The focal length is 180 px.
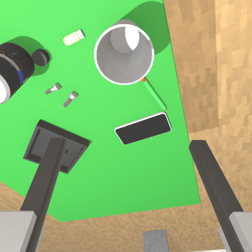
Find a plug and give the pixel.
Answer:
(73, 38)

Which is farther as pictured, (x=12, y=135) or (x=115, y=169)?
(x=115, y=169)

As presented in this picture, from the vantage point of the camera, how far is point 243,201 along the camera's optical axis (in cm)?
225.1

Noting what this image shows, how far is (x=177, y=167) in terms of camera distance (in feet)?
1.93

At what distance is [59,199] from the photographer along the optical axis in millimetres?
744

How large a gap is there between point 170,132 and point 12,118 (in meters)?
0.42

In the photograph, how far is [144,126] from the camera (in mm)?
460

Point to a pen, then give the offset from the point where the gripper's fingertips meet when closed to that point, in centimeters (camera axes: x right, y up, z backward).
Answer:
(154, 93), offset (6.1, 8.4, -26.5)

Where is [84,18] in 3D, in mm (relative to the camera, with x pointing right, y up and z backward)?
(-73, 189, -307)

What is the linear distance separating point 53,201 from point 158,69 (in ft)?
2.31

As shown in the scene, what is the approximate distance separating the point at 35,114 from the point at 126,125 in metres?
0.24

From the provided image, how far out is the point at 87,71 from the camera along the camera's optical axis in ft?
1.22

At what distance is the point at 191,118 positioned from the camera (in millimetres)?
1393

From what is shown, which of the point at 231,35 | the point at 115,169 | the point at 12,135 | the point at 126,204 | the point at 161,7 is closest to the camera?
the point at 161,7

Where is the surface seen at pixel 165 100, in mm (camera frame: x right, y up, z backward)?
(93, 61, -417)

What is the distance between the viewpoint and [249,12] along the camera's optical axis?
3.064 ft

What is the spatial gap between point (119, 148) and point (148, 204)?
0.38m

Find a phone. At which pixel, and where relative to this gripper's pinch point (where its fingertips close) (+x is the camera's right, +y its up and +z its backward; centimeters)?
[143,128], offset (4.4, 0.6, -33.4)

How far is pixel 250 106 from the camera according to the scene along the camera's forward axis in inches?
51.96

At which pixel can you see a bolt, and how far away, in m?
(71, 97), 0.396 m

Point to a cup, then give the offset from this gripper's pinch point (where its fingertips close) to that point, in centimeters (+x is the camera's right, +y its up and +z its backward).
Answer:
[123,53], offset (-0.6, 15.2, -21.0)

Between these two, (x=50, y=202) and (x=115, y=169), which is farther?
(x=50, y=202)

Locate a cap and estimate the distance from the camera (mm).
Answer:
(40,57), 336 mm
